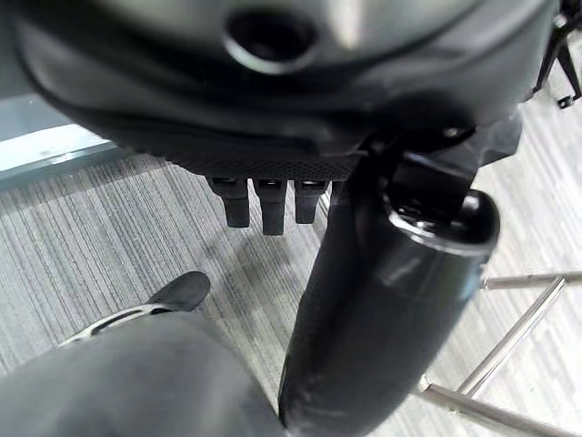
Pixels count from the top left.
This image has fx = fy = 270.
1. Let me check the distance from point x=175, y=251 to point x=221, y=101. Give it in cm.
58.2 centimeters
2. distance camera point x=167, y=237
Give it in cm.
58.1 centimeters
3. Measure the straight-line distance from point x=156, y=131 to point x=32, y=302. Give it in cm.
63.6 centimeters
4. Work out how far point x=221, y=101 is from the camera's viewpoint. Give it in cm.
6.0 centimeters
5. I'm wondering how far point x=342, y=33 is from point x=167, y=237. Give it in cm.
60.6 centimeters
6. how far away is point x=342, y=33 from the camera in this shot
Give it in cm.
5.4 centimeters
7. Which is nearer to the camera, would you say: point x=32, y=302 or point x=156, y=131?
point x=156, y=131
